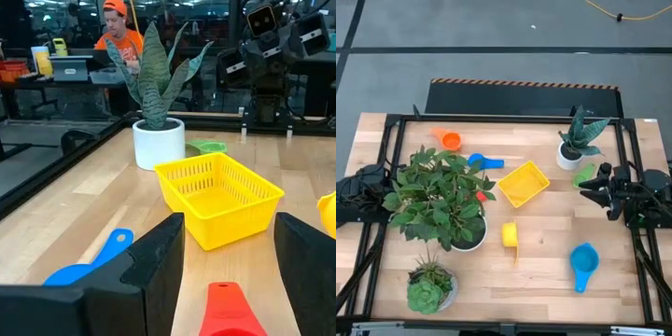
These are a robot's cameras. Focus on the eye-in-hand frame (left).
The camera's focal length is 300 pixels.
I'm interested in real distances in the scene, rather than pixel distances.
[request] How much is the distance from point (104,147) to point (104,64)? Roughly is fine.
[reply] 167 cm
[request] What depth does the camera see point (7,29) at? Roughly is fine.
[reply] 269 cm
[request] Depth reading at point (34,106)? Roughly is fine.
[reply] 424 cm
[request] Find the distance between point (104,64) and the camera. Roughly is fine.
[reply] 218 cm
